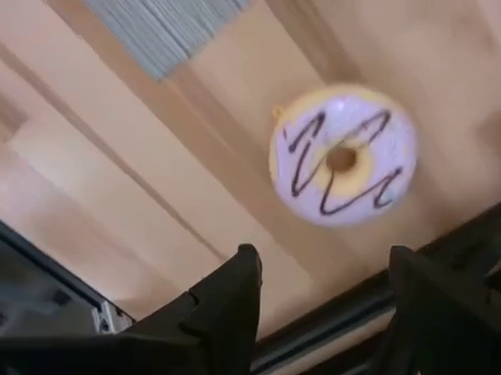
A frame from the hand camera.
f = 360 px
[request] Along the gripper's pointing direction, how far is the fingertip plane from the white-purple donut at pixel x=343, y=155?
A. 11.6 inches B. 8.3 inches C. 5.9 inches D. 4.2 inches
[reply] D.
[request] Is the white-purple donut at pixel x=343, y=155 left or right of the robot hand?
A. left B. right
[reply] B.
